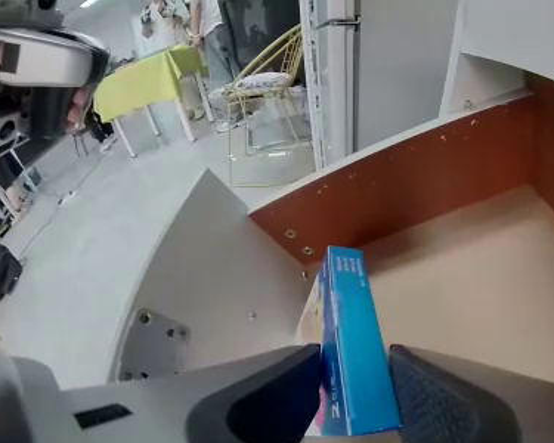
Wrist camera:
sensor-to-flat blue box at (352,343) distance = 95 millimeters.
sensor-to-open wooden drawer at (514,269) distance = 108 millimeters.
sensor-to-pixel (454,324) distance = 124 millimeters.
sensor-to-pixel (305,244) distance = 244 millimeters.
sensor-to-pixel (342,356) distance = 91 millimeters.
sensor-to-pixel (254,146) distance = 1694 millimeters.
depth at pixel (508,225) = 128 millimeters.
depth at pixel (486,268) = 127 millimeters.
